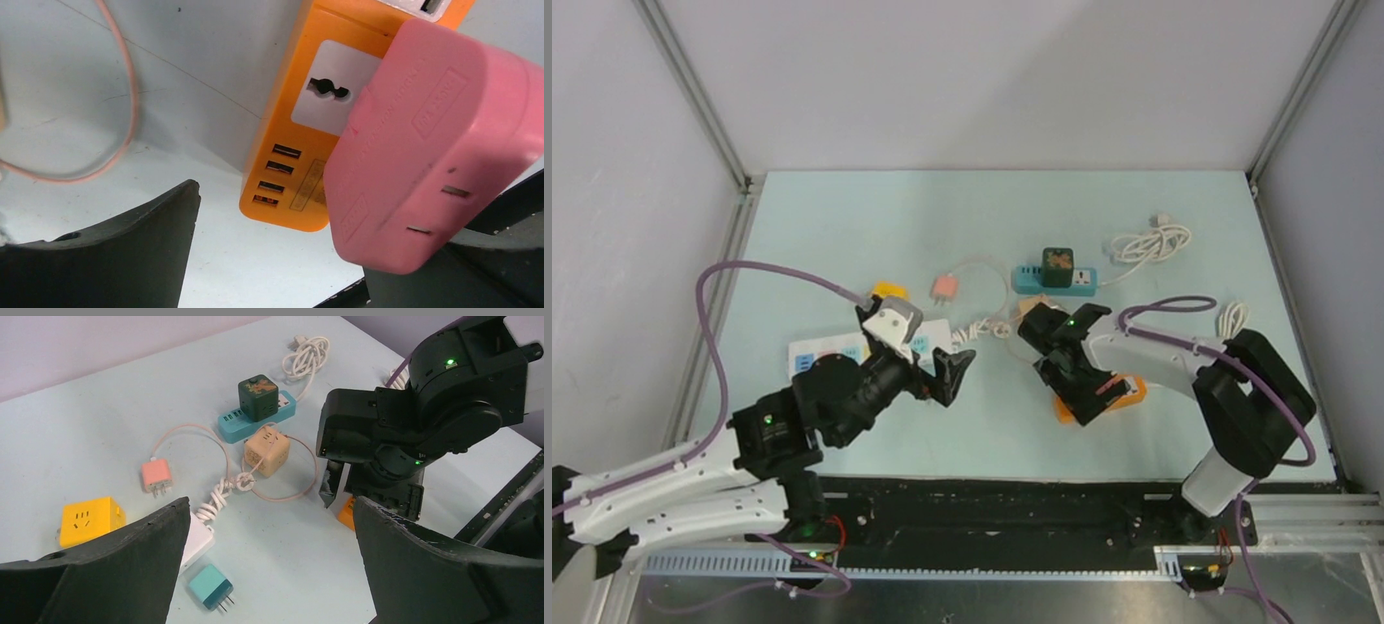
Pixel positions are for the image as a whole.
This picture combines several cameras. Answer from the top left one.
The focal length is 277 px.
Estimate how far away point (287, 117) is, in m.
0.111
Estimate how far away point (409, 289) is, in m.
0.085
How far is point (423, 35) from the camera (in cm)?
7.7
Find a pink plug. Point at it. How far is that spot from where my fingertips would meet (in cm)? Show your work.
Where the fingertips would meet: pixel (273, 187), depth: about 14.9 cm
Pink plug: pixel (436, 141), depth: about 6.2 cm
Forward = object depth - fingertip depth = 6.2 - 14.9 = -8.7 cm
Right of the fingertips: about 3.7 cm
Down from the fingertips: about -2.0 cm
Straight-line distance = sqrt(forward^2 + right^2 + down^2) = sqrt((-8.7)^2 + 3.7^2 + (-2.0)^2) = 9.7 cm
